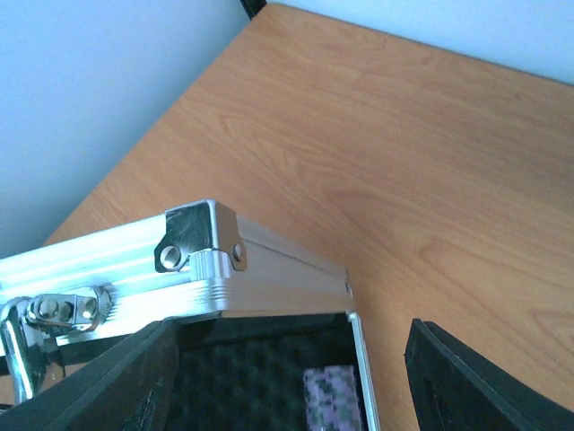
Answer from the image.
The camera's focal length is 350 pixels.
Let me know the depth of the point at (526, 197).
Options: 29 cm | 14 cm | 6 cm
29 cm

Let me know the depth of the point at (501, 68).
Options: 8 cm | 35 cm | 16 cm | 73 cm
35 cm

Let me know the depth of the point at (392, 78).
Options: 39 cm | 7 cm | 22 cm | 13 cm
39 cm

Let me know the depth of the point at (104, 78).
Options: 50 cm | 73 cm | 158 cm | 108 cm
50 cm

